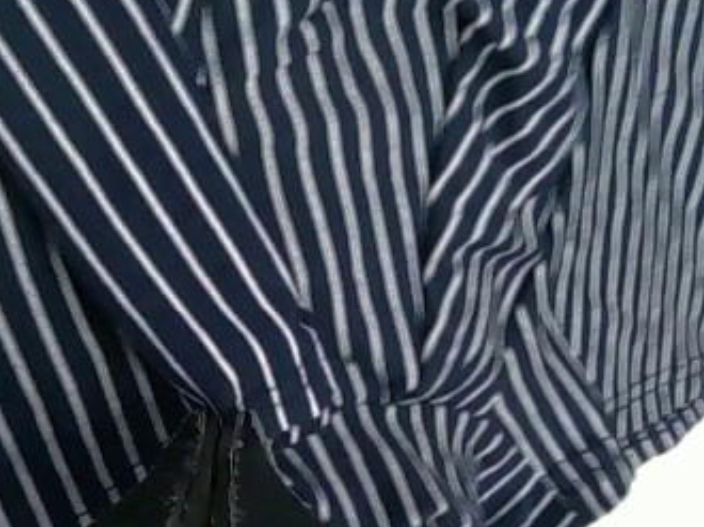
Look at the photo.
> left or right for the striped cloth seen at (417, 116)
right
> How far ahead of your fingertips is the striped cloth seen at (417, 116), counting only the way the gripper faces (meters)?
about 0.052 metres
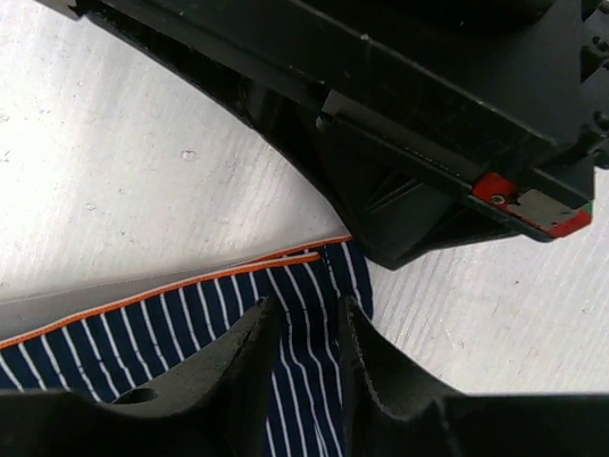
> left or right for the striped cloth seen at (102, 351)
left
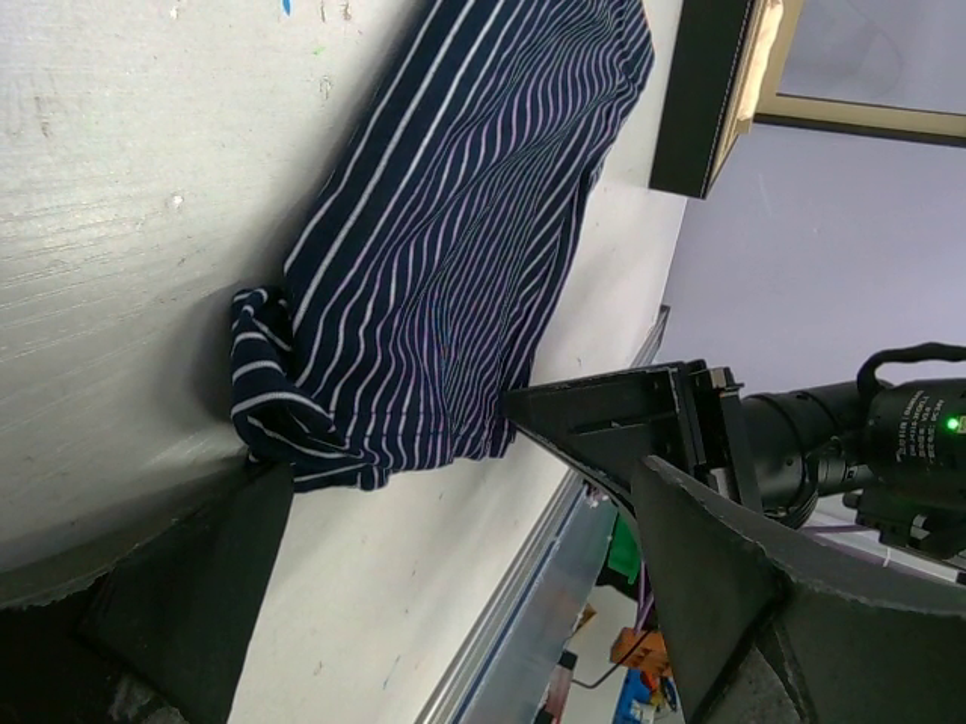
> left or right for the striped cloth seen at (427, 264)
left
